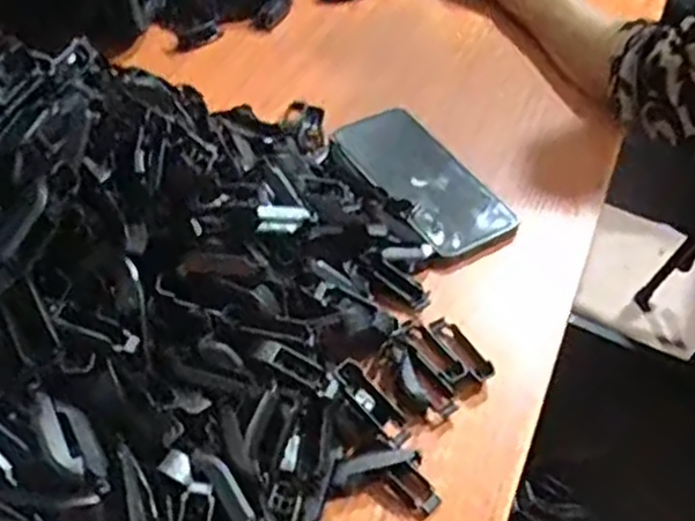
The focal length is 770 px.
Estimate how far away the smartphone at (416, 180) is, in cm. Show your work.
Edges: (357, 119), (492, 245)
True size across the view ≈ 14.5 cm
Apparent size = sqrt((492 - 357)^2 + (245 - 119)^2) = 185 px
Distance from the camera = focal length * true size / apparent size = 770 * 14.5 / 185 = 60.4 cm
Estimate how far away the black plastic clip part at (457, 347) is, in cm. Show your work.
Edges: (434, 321), (488, 378)
True size across the view ≈ 5.1 cm
Apparent size = sqrt((488 - 434)^2 + (378 - 321)^2) = 79 px
Distance from the camera = focal length * true size / apparent size = 770 * 5.1 / 79 = 49.7 cm
